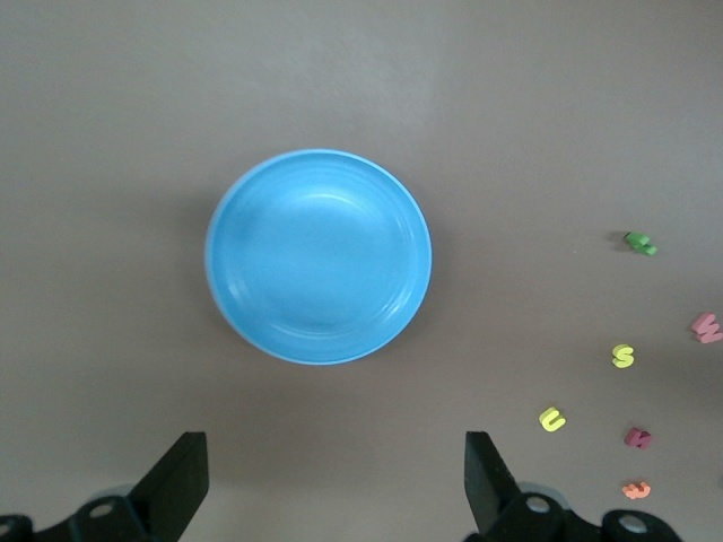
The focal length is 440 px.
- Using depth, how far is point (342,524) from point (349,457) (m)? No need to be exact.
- 0.09 m.
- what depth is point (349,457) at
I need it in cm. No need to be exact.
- 48 cm.
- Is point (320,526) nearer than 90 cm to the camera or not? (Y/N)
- Y.
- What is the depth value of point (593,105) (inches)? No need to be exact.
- 16 in.
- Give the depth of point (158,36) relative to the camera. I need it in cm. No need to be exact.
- 34 cm.
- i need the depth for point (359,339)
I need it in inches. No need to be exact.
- 17 in.
